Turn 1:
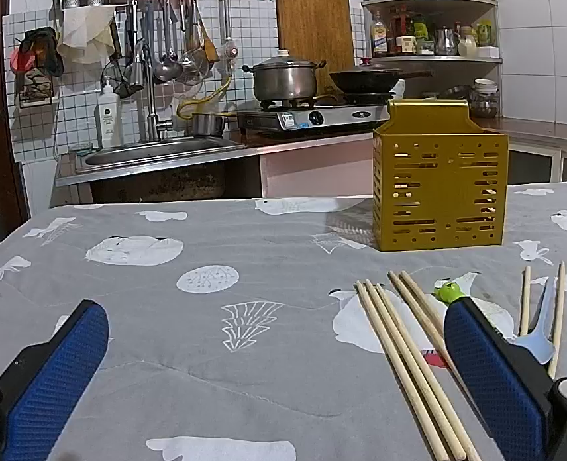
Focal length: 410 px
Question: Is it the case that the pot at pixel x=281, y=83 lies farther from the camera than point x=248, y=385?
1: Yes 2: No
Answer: 1: Yes

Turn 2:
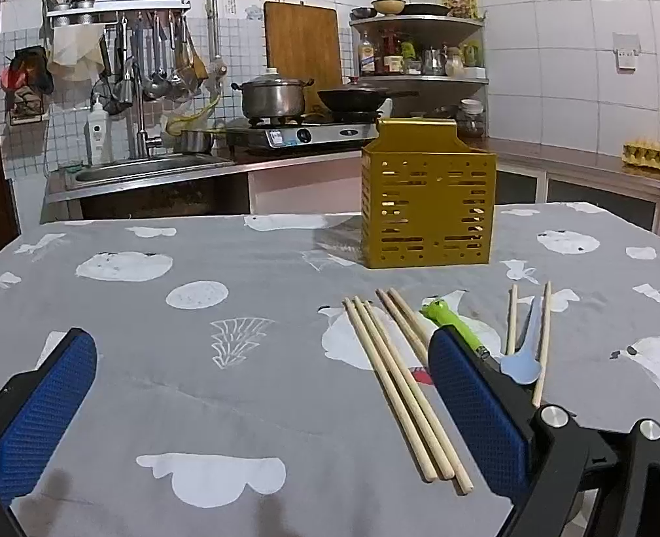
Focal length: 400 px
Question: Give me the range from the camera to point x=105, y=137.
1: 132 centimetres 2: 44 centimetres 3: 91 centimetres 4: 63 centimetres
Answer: 1: 132 centimetres

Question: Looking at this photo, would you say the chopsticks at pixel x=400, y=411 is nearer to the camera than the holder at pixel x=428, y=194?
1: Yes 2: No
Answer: 1: Yes

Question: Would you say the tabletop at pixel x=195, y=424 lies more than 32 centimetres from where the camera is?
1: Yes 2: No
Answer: 2: No

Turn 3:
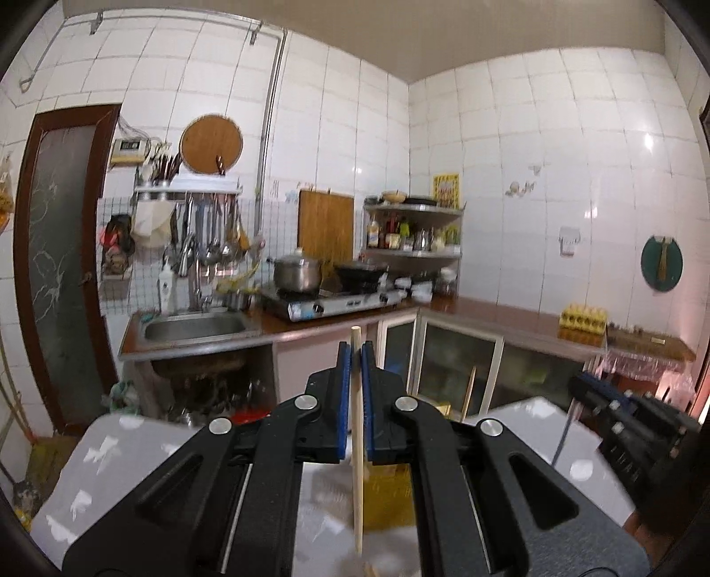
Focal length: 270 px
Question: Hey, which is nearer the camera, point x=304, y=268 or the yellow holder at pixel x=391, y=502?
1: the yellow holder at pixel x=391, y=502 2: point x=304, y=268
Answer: 1: the yellow holder at pixel x=391, y=502

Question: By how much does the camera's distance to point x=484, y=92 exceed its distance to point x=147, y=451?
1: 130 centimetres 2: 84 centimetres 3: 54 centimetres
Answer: 1: 130 centimetres

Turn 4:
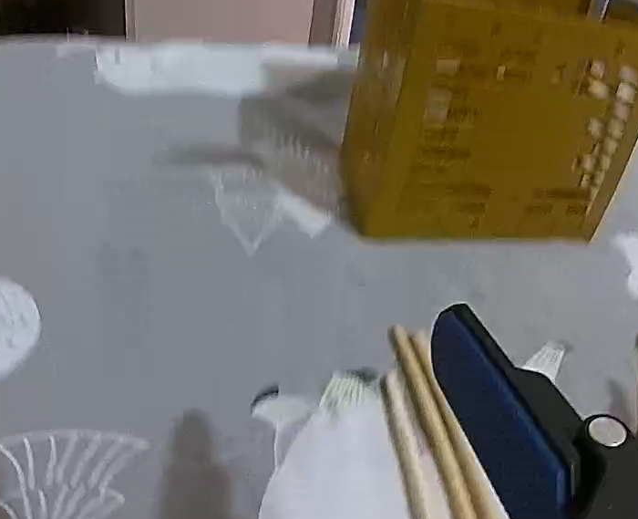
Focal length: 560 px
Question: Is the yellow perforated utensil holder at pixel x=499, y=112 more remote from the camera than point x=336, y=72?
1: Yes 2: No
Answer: 2: No

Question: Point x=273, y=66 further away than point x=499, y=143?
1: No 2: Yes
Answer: 2: Yes

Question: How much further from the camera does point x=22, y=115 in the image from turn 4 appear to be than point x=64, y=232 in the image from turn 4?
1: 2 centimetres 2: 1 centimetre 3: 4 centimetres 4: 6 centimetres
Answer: 4: 6 centimetres

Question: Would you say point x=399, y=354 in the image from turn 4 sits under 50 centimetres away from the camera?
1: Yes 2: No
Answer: 1: Yes

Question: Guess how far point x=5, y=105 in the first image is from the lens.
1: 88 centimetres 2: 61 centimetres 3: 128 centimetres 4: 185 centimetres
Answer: 3: 128 centimetres

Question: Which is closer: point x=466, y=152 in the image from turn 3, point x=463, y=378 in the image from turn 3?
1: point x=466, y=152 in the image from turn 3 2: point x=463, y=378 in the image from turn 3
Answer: 2: point x=463, y=378 in the image from turn 3

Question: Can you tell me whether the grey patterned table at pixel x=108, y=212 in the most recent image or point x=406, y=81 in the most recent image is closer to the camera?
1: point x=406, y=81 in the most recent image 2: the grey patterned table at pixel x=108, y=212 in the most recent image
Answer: 1: point x=406, y=81 in the most recent image

